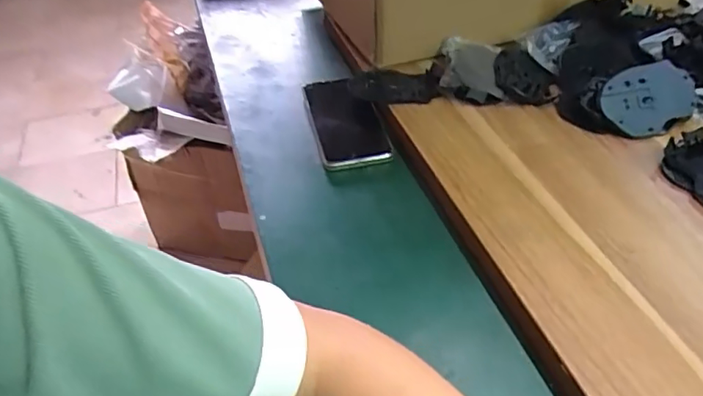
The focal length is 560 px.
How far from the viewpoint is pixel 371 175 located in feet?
1.97

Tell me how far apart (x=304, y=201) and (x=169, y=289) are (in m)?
0.29

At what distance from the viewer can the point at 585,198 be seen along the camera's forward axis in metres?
0.53

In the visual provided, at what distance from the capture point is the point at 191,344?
271mm

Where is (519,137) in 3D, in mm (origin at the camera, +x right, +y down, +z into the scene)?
(184, -67, 610)

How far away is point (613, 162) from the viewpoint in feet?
1.86

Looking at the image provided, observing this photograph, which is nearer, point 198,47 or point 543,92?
point 543,92

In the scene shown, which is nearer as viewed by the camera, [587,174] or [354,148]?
[587,174]

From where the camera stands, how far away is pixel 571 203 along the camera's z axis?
1.753 ft

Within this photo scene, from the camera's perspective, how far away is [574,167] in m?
0.56

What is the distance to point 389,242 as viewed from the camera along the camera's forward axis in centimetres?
53.2

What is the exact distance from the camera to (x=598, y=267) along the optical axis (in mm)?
460

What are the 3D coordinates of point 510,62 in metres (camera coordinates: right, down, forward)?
(0.199, -0.169, 0.700)

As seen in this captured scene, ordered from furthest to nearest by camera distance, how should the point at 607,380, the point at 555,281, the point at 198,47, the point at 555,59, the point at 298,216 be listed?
the point at 198,47
the point at 555,59
the point at 298,216
the point at 555,281
the point at 607,380

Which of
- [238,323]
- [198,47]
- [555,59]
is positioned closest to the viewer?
[238,323]

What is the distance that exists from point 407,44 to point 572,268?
70.7cm

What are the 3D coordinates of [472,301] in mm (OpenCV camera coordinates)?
(107, 91, 491)

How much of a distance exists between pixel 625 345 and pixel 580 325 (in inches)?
1.30

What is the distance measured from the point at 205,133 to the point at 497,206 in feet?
2.63

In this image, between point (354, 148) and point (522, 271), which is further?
point (354, 148)

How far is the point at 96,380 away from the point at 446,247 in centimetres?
33.3

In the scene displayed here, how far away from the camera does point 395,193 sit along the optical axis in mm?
572

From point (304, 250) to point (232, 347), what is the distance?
24.9 centimetres
